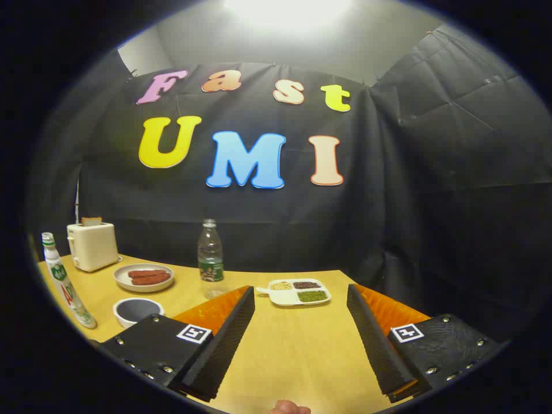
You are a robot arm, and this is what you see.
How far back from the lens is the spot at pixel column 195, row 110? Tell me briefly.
Roughly 0.776 meters from the viewpoint.

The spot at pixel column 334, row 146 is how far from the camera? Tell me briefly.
That's 0.886 meters.

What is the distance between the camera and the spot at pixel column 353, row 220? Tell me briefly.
Roughly 0.880 meters from the viewpoint.

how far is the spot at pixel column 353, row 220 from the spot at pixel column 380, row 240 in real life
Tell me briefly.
0.189 meters or so.

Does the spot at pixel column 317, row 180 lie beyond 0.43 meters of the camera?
Yes.

